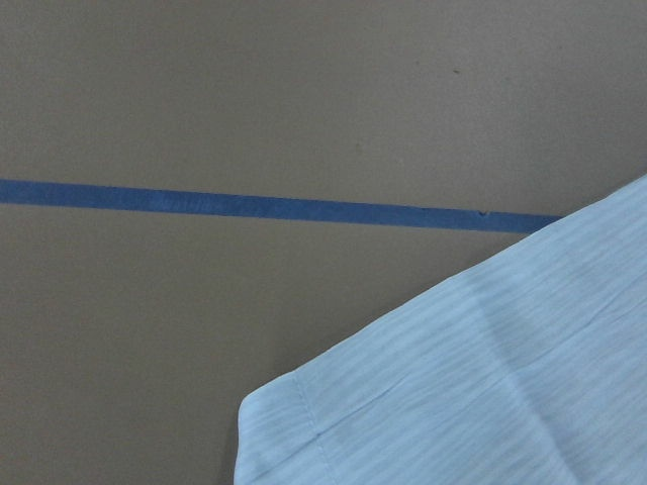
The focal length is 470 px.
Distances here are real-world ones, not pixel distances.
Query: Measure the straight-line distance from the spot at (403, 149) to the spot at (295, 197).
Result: Roughly 59 mm
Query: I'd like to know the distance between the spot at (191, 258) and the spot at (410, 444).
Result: Roughly 117 mm
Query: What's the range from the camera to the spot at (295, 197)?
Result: Roughly 209 mm
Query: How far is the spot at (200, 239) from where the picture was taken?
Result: Roughly 197 mm
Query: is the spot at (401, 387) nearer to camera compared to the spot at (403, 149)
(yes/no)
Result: Yes
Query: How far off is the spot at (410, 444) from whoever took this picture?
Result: Roughly 189 mm
